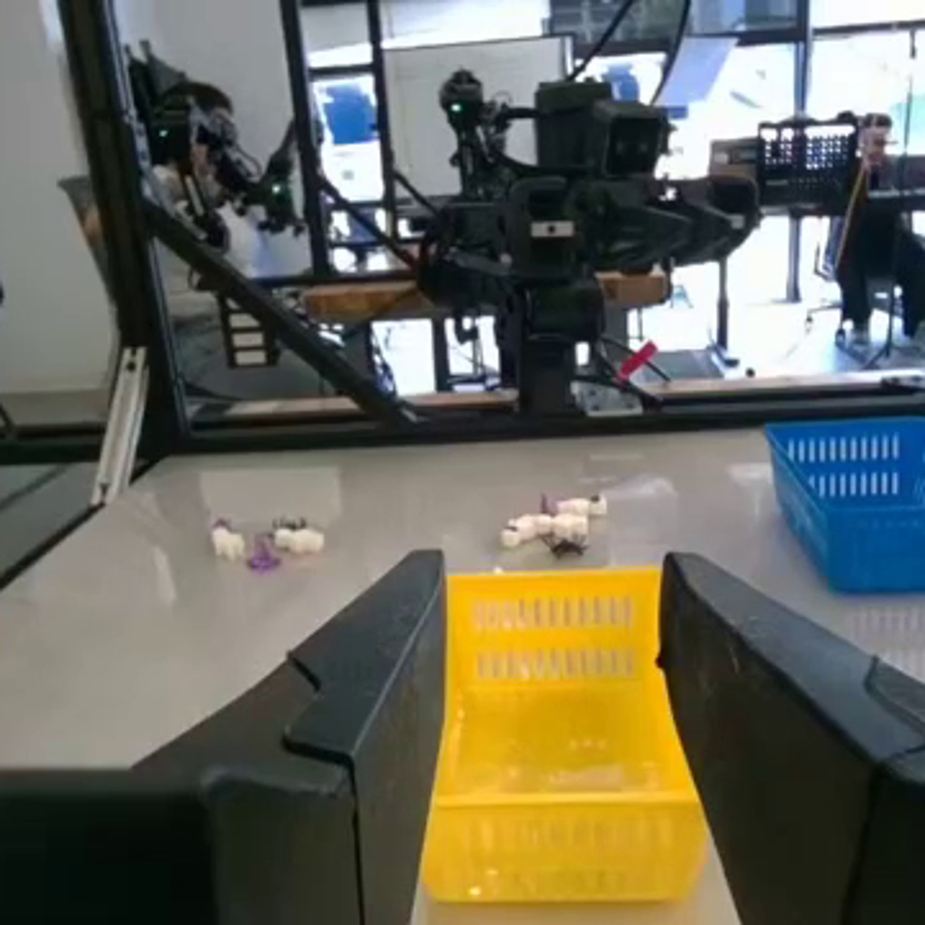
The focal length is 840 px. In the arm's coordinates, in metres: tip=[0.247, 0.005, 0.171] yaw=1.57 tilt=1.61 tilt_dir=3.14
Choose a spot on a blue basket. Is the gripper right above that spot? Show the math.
Blue basket: pixel (905, 512)
Going straight down, the gripper lands: below the image
Offset right in the image ≈ 0.196 m
Offset up in the image ≈ 0.306 m
Image right, in the arm's axes = (cos(yaw), sin(yaw)) = (cos(1.57), sin(1.57)) = (0.001, 1.000)
Image up, in the arm's axes = (-sin(yaw), cos(yaw)) = (-1.000, 0.001)
Move = offset right * image right + offset up * image up = 0.196 * (0.001, 1.000) + 0.306 * (-1.000, 0.001) = (-0.306, 0.196) m
Target = tip + move = (0.247, 0.005) + (-0.306, 0.196) = (-0.059, 0.201) m
Distance to move = sqrt((-0.306)^2 + 0.196^2) = 0.363 m
Lined up (within 0.02 m)? 0.363 >= 0.02, so no
